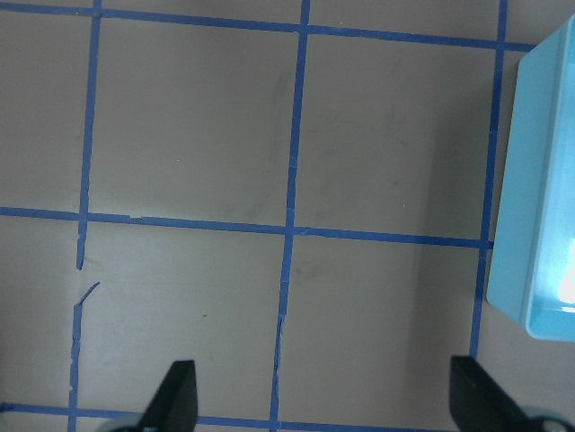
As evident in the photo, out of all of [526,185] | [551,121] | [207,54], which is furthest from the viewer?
[207,54]

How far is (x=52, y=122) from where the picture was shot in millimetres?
493

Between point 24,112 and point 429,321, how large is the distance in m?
0.547

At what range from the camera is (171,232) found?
50.2cm

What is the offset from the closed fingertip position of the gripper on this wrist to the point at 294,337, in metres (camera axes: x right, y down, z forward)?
(-0.006, 0.090, 0.350)

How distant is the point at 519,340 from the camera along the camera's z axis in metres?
0.516

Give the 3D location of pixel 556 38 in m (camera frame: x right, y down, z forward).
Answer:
(0.271, -0.180, 0.420)

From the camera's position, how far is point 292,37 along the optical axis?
0.494 m

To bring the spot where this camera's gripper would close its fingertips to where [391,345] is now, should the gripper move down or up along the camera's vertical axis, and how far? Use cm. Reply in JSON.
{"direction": "down", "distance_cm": 10.1}

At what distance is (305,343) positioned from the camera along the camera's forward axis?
1.676 feet

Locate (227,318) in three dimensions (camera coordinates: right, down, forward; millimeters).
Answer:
(-75, 124, 508)

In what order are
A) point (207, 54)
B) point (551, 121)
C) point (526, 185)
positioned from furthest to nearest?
1. point (207, 54)
2. point (526, 185)
3. point (551, 121)

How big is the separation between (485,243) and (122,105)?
46.6 cm

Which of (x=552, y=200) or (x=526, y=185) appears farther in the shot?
(x=552, y=200)

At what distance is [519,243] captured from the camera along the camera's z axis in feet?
1.467

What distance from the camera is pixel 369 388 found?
515 millimetres

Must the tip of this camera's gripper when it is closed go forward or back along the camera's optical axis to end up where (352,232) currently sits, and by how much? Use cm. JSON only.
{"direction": "forward", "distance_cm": 34.6}

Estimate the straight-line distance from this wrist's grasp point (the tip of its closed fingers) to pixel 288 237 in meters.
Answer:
0.346

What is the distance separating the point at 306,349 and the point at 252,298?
0.299ft

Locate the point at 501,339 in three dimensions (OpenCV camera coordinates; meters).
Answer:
(0.263, 0.153, 0.515)

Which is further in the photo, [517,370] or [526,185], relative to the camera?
[517,370]

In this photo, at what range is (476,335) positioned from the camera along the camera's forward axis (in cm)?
51.4

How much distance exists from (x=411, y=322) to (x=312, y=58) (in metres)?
0.341

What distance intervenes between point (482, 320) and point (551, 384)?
12.2cm

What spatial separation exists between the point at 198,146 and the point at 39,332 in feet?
0.974

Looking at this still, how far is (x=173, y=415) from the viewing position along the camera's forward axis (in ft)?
0.388
